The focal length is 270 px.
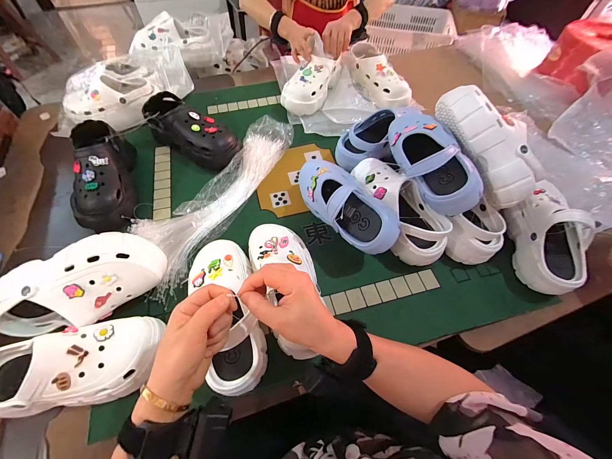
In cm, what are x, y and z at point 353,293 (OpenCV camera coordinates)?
(9.2, 12.3, 51.9)

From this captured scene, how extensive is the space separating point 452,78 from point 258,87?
0.765 meters

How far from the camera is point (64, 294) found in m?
0.419

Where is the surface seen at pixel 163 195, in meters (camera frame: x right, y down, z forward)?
(-0.342, -0.081, 0.643)

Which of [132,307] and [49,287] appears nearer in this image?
[49,287]

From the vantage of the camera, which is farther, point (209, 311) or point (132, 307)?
point (132, 307)

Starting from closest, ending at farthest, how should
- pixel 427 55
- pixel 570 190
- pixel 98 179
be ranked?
1. pixel 98 179
2. pixel 570 190
3. pixel 427 55

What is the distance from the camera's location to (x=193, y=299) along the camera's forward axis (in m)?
0.299

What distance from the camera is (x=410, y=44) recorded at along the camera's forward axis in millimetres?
1749

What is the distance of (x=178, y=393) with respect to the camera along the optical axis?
272 millimetres

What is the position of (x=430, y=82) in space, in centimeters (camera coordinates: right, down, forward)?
(56.3, -66.3, 120.4)

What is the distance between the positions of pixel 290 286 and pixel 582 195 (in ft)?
2.459

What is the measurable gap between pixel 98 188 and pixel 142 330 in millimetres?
329

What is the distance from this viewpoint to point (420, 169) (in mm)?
480

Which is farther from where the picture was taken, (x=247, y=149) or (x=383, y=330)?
(x=247, y=149)

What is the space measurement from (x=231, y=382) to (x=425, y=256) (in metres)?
0.383

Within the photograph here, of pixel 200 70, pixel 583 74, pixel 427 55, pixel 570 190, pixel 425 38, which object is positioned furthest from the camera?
pixel 425 38

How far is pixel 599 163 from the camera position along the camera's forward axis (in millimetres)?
657

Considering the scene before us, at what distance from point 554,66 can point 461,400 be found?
3.637 ft

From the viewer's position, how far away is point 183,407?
285mm

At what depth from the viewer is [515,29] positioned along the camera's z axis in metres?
1.020

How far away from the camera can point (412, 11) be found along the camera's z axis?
1.878 meters

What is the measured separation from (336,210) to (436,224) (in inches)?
8.93
